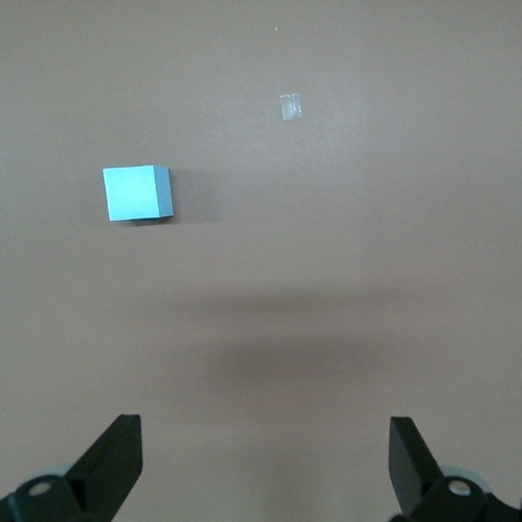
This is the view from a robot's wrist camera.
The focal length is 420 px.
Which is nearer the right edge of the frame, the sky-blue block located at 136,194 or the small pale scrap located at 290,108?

the small pale scrap

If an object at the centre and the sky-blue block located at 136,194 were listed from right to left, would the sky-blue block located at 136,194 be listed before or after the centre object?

after

